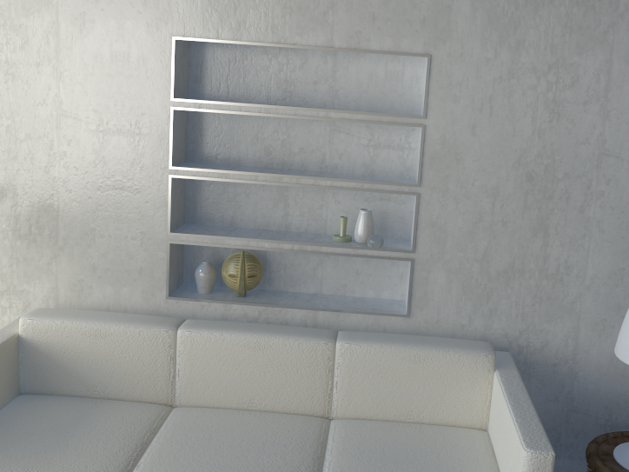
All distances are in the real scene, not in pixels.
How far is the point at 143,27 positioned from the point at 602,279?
1.93 meters

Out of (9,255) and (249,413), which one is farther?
(9,255)

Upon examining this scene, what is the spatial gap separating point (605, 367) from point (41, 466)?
200 cm

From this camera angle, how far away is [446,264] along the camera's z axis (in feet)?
9.45

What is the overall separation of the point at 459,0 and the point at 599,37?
0.52 metres

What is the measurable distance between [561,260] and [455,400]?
25.8 inches

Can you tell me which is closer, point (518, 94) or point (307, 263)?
point (518, 94)

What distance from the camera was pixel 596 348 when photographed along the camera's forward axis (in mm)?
2892

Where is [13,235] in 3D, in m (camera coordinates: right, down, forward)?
(-1.14, -0.01, 3.01)

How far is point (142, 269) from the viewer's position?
9.82 ft

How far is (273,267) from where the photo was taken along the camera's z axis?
3.17 meters

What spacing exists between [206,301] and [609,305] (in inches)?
60.3

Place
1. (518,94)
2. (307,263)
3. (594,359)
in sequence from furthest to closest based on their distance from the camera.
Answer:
1. (307,263)
2. (594,359)
3. (518,94)

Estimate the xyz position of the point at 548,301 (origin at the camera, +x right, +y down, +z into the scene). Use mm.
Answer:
(885, 247, 2873)

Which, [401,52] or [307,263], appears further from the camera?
[307,263]

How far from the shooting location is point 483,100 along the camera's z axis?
2742 mm

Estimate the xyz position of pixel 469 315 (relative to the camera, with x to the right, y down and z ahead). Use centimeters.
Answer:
(59, 30, 291)

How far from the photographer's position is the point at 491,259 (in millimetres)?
2861

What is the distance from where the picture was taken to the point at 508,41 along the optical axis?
2.69 metres

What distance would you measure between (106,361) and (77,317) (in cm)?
19

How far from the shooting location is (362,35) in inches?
108

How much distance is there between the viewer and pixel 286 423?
271 cm

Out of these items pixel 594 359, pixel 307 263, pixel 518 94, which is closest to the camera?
pixel 518 94
